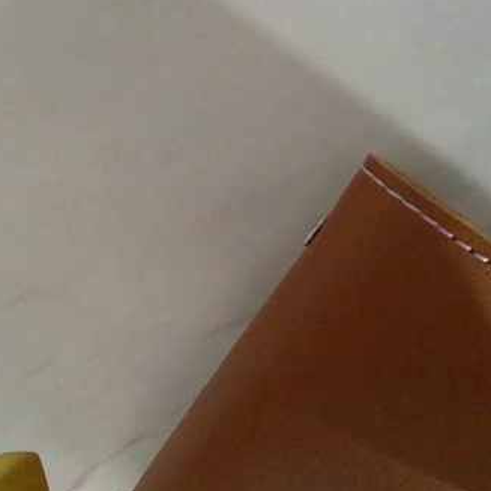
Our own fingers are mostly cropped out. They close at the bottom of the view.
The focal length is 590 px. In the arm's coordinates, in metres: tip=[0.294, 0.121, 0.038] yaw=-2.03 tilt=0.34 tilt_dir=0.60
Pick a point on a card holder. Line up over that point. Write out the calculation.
Card holder: at (400, 409)
Where the gripper would land: (295, 452)
Error right in the image ≈ 0.017 m
Error up in the image ≈ 0.011 m
Image right, in the arm's axes = (cos(yaw), sin(yaw)) = (cos(-2.03), sin(-2.03)) = (-0.443, -0.896)
Image up, in the arm's axes = (-sin(yaw), cos(yaw)) = (0.896, -0.443)
Move = error right * image right + error up * image up = 0.017 * (-0.443, -0.896) + 0.011 * (0.896, -0.443) = (0.002, -0.020) m
New position = tip + move = (0.294, 0.121) + (0.002, -0.020) = (0.296, 0.101) m
Distance to move = sqrt(0.002^2 + (-0.020)^2) = 0.02010 m
Lined up before the move (within 0.02 m)? 0.02010 >= 0.02, so no
